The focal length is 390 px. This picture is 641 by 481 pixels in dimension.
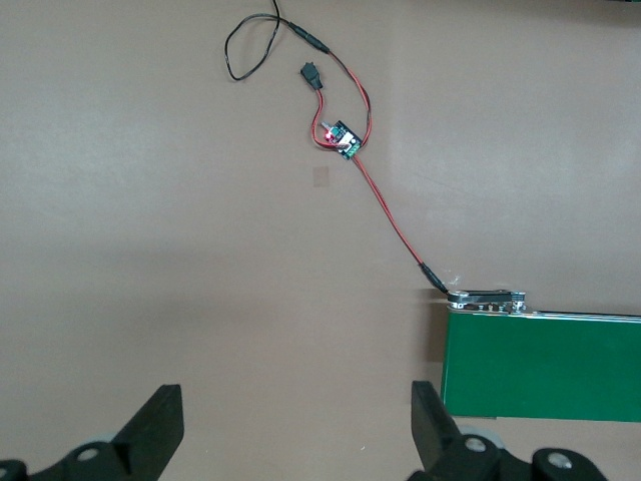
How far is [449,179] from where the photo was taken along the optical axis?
583 millimetres

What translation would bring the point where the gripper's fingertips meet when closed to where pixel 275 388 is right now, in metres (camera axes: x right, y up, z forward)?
(-0.065, -0.165, 0.450)

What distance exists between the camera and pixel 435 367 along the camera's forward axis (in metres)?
0.616

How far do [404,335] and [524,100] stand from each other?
396 mm

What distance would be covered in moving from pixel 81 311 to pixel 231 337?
9.22 inches

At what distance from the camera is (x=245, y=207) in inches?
22.93

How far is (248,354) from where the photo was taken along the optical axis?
23.91 inches

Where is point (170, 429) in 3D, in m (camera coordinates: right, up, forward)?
(-0.055, -0.066, 0.139)

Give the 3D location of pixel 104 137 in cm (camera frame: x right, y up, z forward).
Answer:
(-32.2, 15.7, 56.6)

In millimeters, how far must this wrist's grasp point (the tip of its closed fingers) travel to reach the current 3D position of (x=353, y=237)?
436

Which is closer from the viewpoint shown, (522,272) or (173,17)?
(173,17)

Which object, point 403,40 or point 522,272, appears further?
point 522,272

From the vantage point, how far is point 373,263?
59.5cm

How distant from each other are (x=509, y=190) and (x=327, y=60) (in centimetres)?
33.4

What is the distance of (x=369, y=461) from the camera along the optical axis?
2.074 feet

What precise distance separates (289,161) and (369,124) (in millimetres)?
129

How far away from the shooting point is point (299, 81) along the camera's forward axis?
562 mm

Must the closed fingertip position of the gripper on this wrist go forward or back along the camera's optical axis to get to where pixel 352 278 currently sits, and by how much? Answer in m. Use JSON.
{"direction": "forward", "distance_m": 0.433}

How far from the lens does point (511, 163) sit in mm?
581

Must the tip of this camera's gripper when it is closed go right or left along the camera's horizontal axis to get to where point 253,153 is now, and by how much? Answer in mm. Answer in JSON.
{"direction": "left", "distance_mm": 93}

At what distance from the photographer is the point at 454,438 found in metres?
0.112

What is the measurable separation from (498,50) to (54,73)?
64.3 cm

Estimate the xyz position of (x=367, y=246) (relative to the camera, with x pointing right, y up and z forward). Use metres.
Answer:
(0.066, -0.002, 0.592)

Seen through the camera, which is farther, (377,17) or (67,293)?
(67,293)

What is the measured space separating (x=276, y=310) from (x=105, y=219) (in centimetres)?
29.1
